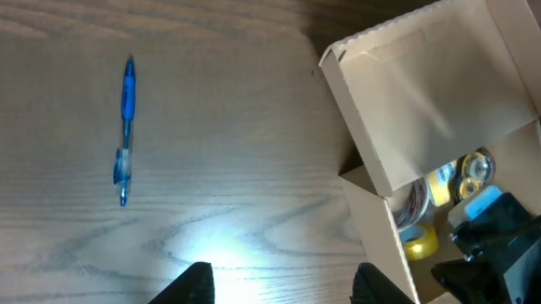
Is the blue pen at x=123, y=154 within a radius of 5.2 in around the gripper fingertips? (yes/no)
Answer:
no
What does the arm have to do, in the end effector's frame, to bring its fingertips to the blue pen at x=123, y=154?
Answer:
6.1 in left; 3.1 in down; 9.5 in forward
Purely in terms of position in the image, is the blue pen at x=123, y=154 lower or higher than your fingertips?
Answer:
higher
